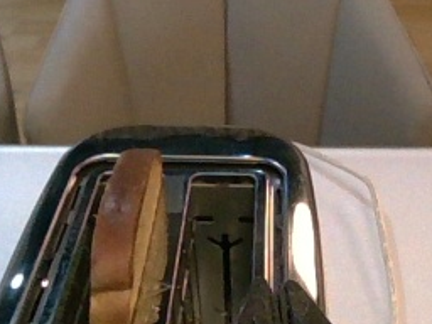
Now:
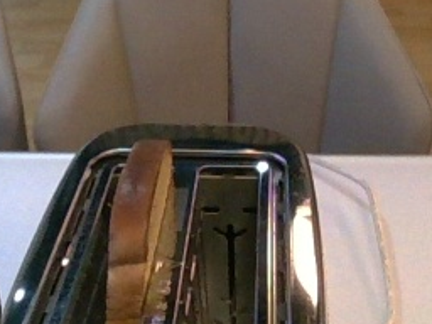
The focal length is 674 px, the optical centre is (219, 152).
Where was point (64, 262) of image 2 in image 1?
[45, 284]
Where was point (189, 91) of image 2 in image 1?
[185, 79]
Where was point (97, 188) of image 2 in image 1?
[81, 198]
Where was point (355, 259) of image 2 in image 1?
[357, 259]
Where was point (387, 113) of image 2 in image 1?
[390, 102]
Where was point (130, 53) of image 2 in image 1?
[123, 39]
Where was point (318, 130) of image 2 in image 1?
[318, 119]
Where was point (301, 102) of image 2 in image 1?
[300, 89]
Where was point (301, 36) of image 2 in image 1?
[300, 21]
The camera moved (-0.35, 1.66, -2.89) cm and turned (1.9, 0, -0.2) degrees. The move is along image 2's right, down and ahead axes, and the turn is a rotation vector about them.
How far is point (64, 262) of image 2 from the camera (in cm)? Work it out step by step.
Match in image 1: (45, 284)
Lens distortion: small
Without the rotation = (45, 284) rotated by (-1.9, 0, 0.2) degrees = (43, 307)
Disparity in y = 307 - 262 = 45 px
Pixels from centre = 307 - 152 = 155 px
Depth = (focal length · move down - pixels from centre · move ahead) / disparity = (674 · 1.66 - 155 · (-2.89)) / 45 = (1118.84 - (-447.95)) / 45 = 1566.79 / 45 = 34.8 cm
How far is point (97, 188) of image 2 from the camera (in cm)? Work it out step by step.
Match in image 1: (81, 198)
Lens distortion: small
Without the rotation = (81, 198) rotated by (-1.9, 0, 0.2) degrees = (80, 220)
Disparity in y = 220 - 188 = 32 px
Pixels from centre = 220 - 152 = 68 px
Depth = (focal length · move down - pixels from centre · move ahead) / disparity = (674 · 1.66 - 68 · (-2.89)) / 32 = (1118.84 - (-196.52)) / 32 = 1315.36 / 32 = 41.1 cm
